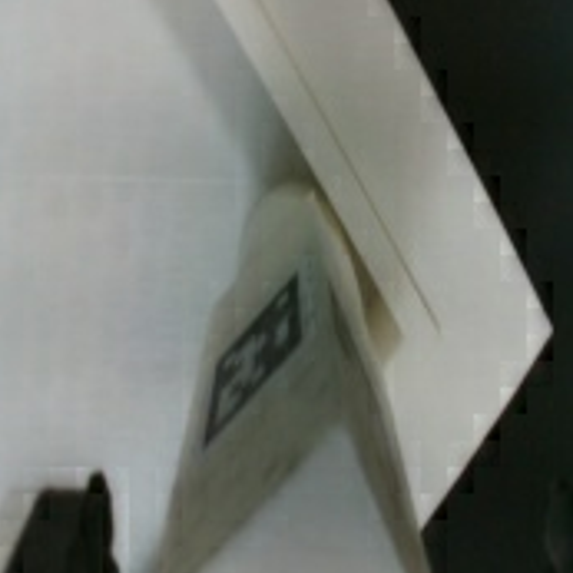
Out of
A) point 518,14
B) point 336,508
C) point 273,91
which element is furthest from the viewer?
point 518,14

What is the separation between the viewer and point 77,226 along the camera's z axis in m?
0.149

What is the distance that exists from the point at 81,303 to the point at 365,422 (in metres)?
0.104

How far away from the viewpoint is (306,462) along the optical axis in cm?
6.3

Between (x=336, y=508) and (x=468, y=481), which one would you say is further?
(x=468, y=481)

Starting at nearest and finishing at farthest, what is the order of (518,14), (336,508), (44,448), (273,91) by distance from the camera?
(336,508)
(273,91)
(518,14)
(44,448)

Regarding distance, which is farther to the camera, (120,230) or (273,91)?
(120,230)

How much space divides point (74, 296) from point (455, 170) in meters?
0.107

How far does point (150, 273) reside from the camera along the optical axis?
0.496 feet

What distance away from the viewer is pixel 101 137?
0.473ft

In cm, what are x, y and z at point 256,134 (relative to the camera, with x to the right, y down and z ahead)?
(-0.8, -2.4, 14.4)

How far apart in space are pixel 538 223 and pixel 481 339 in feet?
0.131

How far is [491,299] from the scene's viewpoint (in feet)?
0.410

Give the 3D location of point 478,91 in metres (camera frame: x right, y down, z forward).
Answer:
(0.054, -0.031, 0.144)

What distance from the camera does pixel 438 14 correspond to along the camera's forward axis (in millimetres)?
141

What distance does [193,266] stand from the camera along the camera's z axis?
0.151 meters

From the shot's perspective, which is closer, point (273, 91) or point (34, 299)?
point (273, 91)

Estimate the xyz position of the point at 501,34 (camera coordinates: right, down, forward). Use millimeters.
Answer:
(59, -39, 142)

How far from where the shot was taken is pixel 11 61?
14.0 cm

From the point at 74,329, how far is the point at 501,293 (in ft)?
0.384

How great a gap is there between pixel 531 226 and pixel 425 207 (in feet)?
0.164

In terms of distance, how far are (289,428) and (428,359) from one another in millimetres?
67

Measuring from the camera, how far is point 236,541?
64 mm
